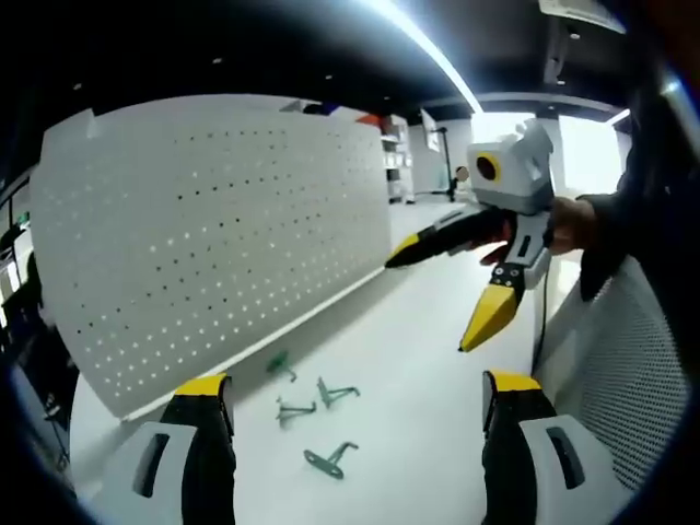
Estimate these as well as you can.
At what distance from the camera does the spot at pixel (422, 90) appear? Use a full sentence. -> Along the camera's viewing axis, the spot at pixel (422, 90) is 320.8 centimetres out.
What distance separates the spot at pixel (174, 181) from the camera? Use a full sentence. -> The spot at pixel (174, 181) has a depth from the camera of 21.1 centimetres.
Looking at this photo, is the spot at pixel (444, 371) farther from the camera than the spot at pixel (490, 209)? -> yes
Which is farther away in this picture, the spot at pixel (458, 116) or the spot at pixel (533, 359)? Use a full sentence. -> Given the spot at pixel (458, 116) and the spot at pixel (533, 359), the farther one from the lens is the spot at pixel (458, 116).
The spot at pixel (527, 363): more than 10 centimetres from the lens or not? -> yes
